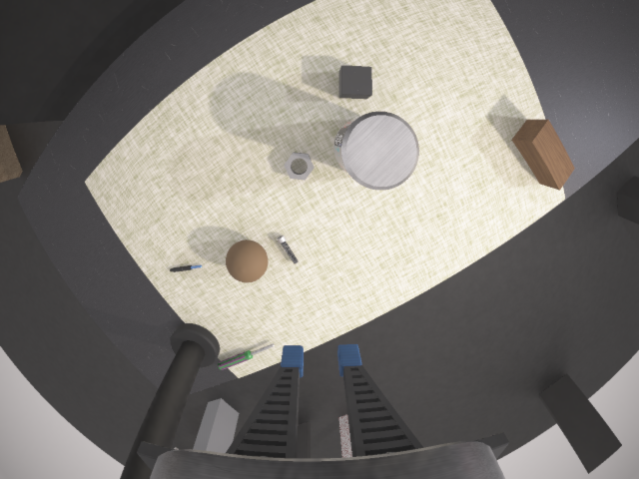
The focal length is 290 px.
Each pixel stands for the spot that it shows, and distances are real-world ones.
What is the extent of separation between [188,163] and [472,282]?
64.25 inches

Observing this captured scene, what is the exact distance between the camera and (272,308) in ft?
1.40

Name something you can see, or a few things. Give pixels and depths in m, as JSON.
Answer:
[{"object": "ball", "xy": [247, 260], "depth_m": 0.340}, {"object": "plug", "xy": [184, 268], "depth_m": 0.393}, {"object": "screwdriver", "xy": [241, 357], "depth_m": 0.444}, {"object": "block", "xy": [355, 82], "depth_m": 0.288}, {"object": "can", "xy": [377, 150], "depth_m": 0.244}, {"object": "bolt", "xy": [287, 248], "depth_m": 0.383}]

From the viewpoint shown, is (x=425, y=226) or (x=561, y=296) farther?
(x=561, y=296)

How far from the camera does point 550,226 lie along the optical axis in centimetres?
140.0

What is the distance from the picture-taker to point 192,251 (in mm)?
392

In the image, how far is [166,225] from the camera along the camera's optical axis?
1.236 ft

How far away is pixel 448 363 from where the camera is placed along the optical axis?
1740 mm

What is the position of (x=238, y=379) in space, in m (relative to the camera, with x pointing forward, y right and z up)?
(1.739, -0.556, -0.958)

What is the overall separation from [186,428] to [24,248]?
2.07m

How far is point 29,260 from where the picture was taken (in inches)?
55.62

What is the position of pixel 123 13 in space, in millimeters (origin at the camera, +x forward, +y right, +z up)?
(371, -420, 485)

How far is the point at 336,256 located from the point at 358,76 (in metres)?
0.24

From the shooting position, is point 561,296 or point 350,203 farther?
point 561,296

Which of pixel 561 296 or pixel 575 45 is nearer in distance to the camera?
pixel 575 45

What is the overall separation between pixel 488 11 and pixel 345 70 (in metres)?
0.26

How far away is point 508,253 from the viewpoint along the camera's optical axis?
4.778 ft

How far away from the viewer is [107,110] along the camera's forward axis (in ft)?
1.02
